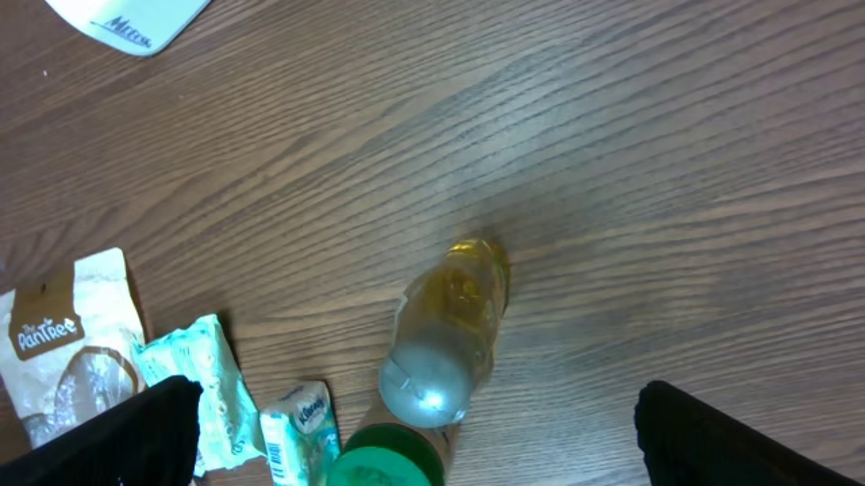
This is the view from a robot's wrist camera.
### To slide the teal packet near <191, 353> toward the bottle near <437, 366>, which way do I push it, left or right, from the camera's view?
right

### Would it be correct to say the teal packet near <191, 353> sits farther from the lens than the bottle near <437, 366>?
yes

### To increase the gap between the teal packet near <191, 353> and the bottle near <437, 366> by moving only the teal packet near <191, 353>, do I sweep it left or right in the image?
left

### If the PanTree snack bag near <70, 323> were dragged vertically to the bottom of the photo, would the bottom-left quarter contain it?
yes

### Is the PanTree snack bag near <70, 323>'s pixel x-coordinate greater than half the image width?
no

